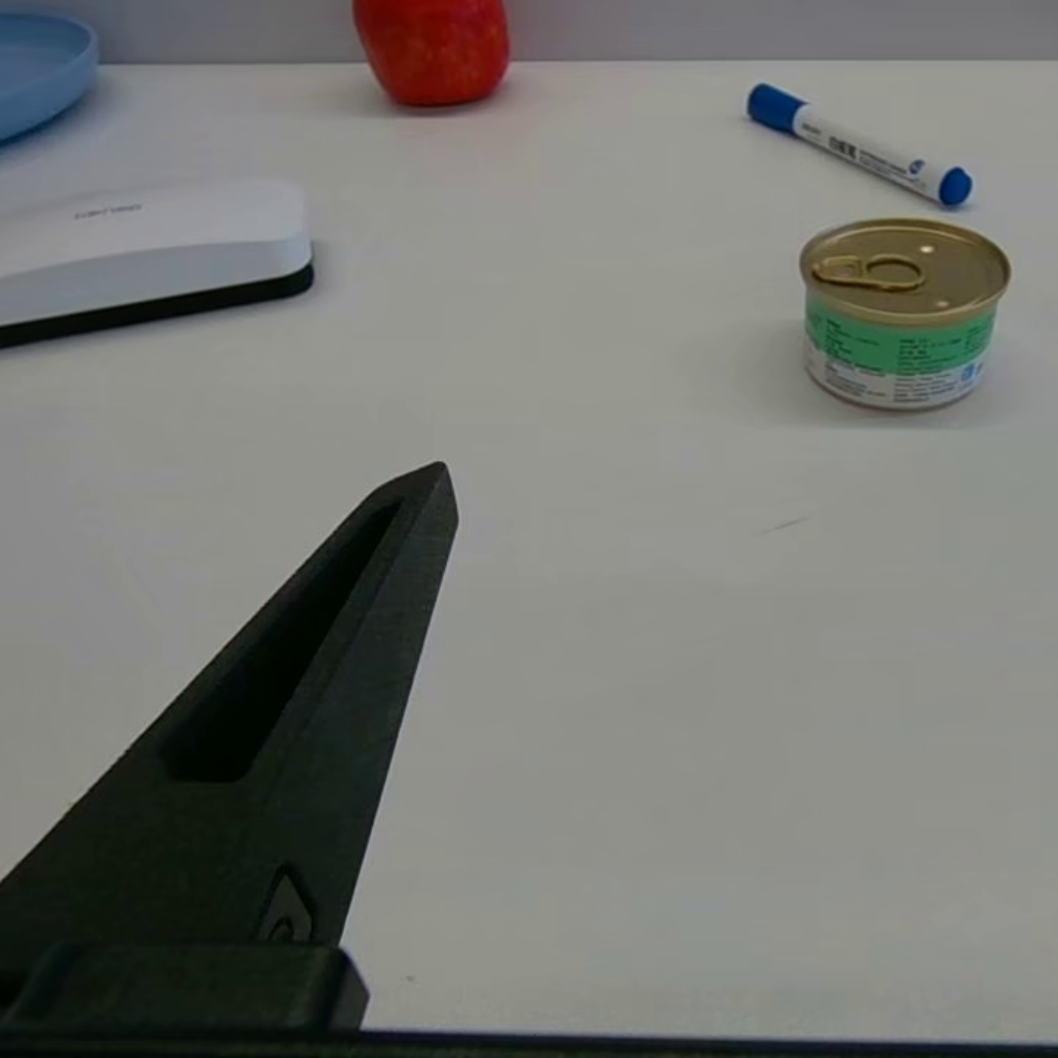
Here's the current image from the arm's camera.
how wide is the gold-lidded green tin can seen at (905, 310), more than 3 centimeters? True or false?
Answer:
True
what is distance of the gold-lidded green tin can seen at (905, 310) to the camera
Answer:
328 millimeters
